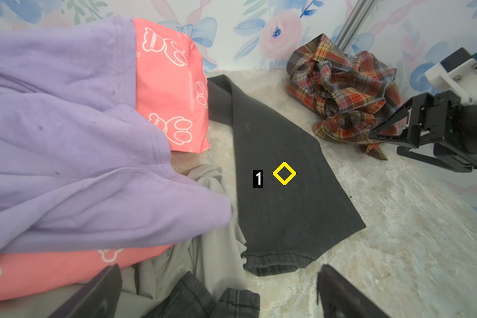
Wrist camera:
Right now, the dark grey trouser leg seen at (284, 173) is 28.9 cm from the gripper tips.
